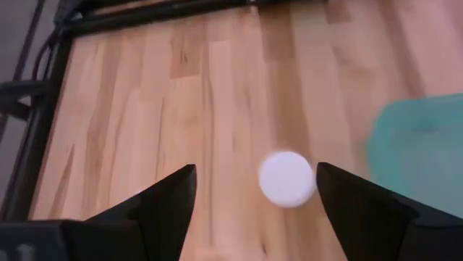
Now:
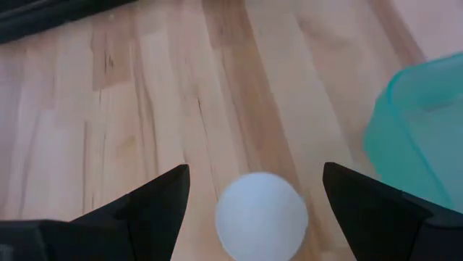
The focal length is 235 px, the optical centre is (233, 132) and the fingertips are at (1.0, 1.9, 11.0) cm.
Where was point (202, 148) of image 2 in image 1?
[247, 134]
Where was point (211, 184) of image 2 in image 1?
[251, 159]
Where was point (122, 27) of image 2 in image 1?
[196, 32]
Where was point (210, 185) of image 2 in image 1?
[250, 160]
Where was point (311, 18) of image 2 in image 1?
[343, 48]
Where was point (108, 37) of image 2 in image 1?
[184, 38]
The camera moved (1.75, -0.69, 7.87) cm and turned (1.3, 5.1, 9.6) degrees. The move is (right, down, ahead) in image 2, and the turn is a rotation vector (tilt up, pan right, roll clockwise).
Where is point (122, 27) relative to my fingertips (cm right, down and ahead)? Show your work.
In image 1: (196, 32)
Lens distortion: small
Corrected for the turn = (196, 32) rotated by (-1.3, -5.1, -9.6) degrees = (159, 46)
Parallax in x = 159 − 122 = 37 px
Pixels from centre = 159 − 233 = -74 px
Depth = (focal length × move right − pixels from centre × move ahead) / parallax = (235 × 1.75 − (-74) × 7.87) / 37 = (411.25 − (-582.38)) / 37 = 993.63 / 37 = 26.9 cm
Right of the camera ≈ -12.8 cm
Down from the camera ≈ -12.1 cm
From the fingertips = (right, down, depth) − fingertips = (-12.8, -12.1, 26.9) − (1.0, 1.9, 11.0) = (-13.8, -14.0, 15.9) cm
If I closed now, would that point be between the fingertips? no
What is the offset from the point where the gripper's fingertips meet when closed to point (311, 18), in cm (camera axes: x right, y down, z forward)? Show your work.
In image 1: (343, 48)
Lens distortion: small
Corrected for the turn = (343, 48) rotated by (-1.3, -5.1, -9.6) degrees = (304, 42)
Parallax in y = 42 − 18 = 24 px
Pixels from centre = 42 − 132 = -90 px
Depth = (focal length × move down − pixels from centre × move ahead) / parallax = (235 × (-0.69) − (-90) × 7.87) / 24 = (-162.15 − (-708.3)) / 24 = 546.15 / 24 = 22.8 cm
Right of the camera = (x − centre x) × depth / focal length = (311 − 233) × 22.8 / 235 = 7.6 cm
Down from the camera = (y − centre y) × depth / focal length = (18 − 132) × 22.8 / 235 = -11.1 cm
From the fingertips = (right, down, depth) − fingertips = (7.6, -11.1, 22.8) − (1.0, 1.9, 11.0) = (6.6, -13.0, 11.8) cm
If I closed now, would that point be between the fingertips? no
